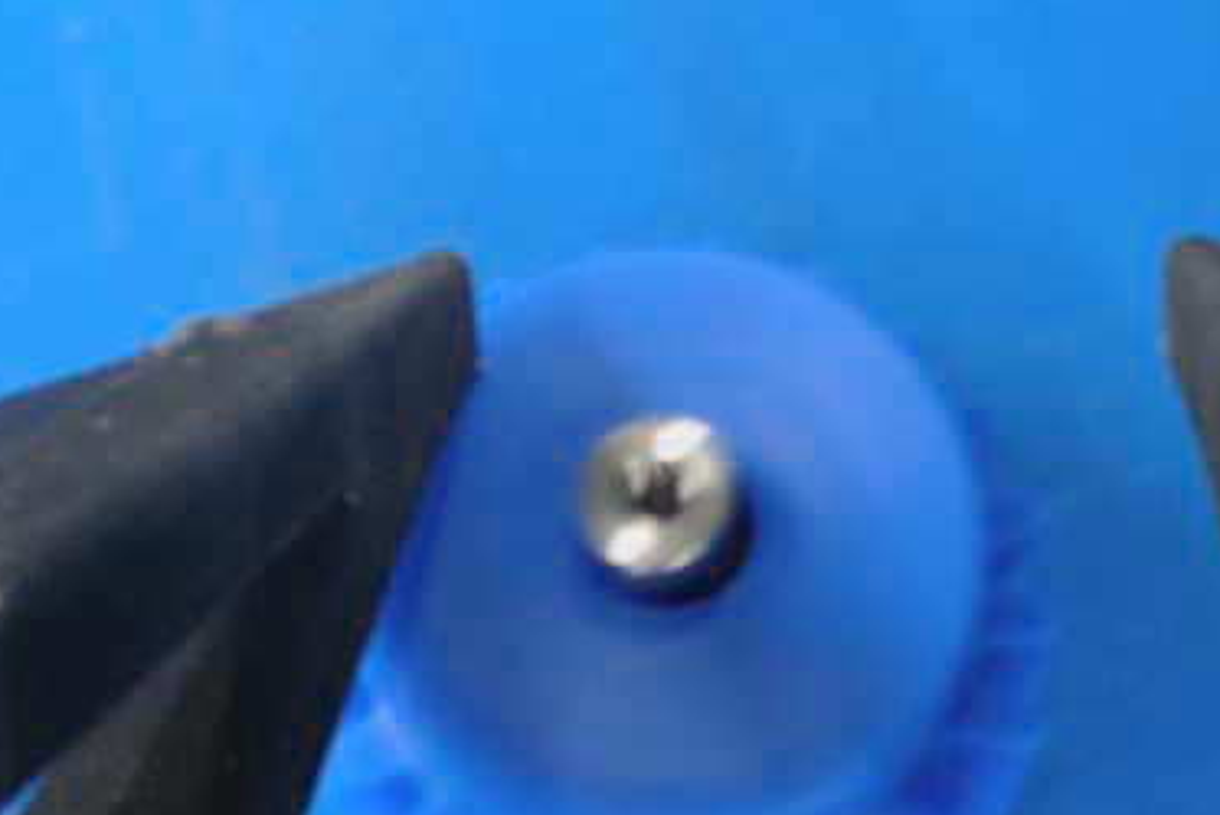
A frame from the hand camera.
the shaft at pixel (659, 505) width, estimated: 1cm
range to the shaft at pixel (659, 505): 16cm
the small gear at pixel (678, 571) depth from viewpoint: 15cm
